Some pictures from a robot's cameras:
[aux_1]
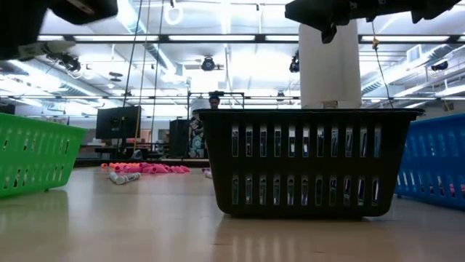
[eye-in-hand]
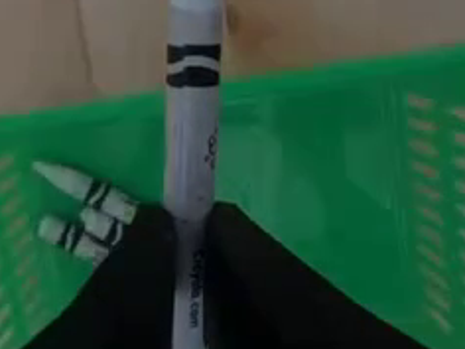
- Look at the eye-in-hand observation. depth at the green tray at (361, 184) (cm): 21.6
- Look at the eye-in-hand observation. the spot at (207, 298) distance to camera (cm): 9.2
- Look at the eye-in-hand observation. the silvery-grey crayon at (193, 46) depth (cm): 9.4
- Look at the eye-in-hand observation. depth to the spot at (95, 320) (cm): 6.6
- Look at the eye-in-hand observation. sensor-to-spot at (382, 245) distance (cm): 22.3
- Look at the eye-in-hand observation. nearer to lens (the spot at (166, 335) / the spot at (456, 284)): spot at (166, 335)
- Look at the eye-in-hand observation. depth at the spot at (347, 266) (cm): 22.5
